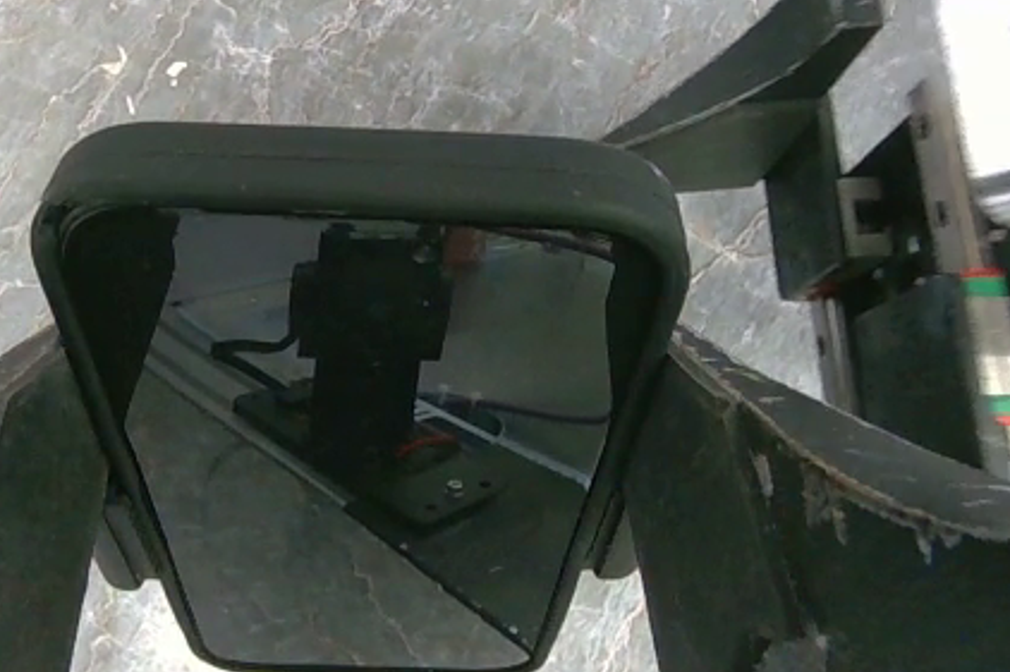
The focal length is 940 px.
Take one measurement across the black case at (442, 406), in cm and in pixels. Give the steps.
Actual size: about 7.3 cm
Endpoints: (85, 392), (642, 415)
Apparent size = sqrt((642 - 85)^2 + (415 - 392)^2) = 557 px
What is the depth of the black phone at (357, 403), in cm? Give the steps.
Actual size: about 7.2 cm
Endpoints: (85, 392), (640, 415)
Apparent size = sqrt((640 - 85)^2 + (415 - 392)^2) = 555 px
Depth = focal length * actual size / apparent size = 940 * 7.2 / 555 = 12.2 cm
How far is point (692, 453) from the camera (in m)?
0.106
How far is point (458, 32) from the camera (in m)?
0.385
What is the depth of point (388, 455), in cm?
12.6
